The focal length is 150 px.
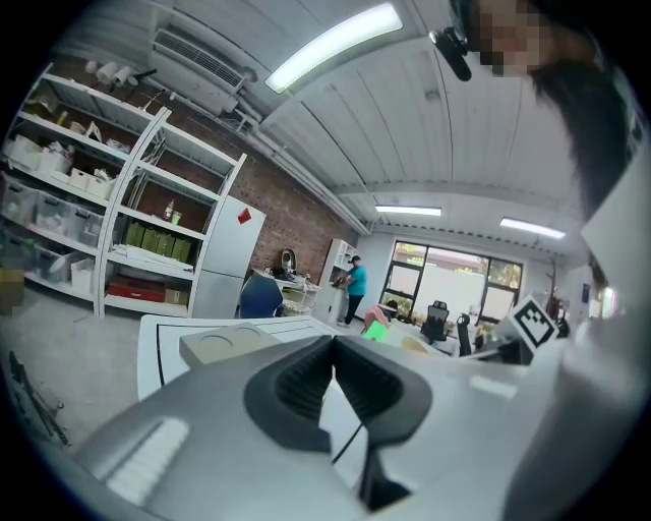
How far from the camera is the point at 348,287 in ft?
11.419

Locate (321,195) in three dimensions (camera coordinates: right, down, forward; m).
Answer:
(-0.171, -1.389, 3.131)

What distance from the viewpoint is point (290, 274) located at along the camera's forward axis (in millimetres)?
2567

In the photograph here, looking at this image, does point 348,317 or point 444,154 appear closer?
point 444,154

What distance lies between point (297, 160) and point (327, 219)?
4.992 ft

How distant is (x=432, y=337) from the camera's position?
9.502ft

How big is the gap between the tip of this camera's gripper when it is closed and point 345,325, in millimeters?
3589

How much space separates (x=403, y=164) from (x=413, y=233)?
8.163 feet

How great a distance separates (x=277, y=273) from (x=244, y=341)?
7.306 ft

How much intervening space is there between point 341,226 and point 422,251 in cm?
251.0

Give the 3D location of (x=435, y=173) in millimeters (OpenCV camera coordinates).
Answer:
(1647, -1359, 1919)

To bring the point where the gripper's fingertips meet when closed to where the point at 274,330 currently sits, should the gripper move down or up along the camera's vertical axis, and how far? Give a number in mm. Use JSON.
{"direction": "down", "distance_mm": 238}

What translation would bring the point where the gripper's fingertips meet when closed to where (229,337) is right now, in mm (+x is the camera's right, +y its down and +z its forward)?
(-277, 152, 232)

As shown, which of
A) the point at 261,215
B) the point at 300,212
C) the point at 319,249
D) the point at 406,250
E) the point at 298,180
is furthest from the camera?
the point at 406,250

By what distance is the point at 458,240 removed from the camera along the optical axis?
3326 millimetres

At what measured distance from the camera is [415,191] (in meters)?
2.273

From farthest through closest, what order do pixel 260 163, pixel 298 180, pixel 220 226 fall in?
1. pixel 298 180
2. pixel 260 163
3. pixel 220 226

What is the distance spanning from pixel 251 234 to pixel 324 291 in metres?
2.179

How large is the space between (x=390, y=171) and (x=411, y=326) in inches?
139.33

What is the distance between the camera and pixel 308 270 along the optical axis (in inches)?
139.44

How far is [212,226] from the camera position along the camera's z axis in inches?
53.14

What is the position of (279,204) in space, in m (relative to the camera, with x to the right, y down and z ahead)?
(-0.934, -1.045, 2.653)

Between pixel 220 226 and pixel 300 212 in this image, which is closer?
pixel 220 226

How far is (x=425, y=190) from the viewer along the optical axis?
2172 mm

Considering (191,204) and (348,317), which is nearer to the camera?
(191,204)

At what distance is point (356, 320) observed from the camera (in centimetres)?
416.3

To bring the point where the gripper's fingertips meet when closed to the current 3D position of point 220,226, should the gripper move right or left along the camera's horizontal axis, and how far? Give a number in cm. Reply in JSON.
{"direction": "left", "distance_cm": 121.2}
